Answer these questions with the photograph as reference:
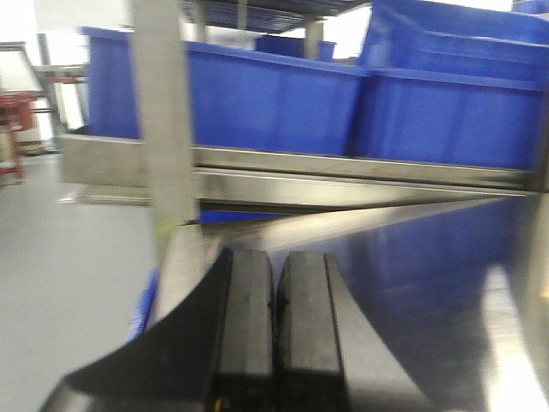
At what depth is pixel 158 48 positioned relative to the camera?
0.524m

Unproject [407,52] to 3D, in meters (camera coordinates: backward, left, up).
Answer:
(-0.765, -0.256, 0.241)

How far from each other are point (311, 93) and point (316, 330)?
667 millimetres

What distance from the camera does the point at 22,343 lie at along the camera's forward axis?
213.9 centimetres

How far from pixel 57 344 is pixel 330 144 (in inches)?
78.50

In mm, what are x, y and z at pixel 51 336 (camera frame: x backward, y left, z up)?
(-2186, 1093, -767)

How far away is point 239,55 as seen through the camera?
26.99 inches

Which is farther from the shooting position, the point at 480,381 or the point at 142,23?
the point at 142,23

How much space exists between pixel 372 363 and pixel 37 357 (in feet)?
7.833

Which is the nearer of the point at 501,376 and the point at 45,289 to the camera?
the point at 501,376

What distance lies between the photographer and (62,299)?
97.72 inches

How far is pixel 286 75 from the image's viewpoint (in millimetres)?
705

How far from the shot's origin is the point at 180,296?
649 mm

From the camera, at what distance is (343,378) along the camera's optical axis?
0.069 meters

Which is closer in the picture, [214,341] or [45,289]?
[214,341]

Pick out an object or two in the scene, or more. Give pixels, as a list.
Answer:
- steel tabletop (412, 258)

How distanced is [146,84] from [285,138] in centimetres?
27.0

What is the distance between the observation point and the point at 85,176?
58.4cm
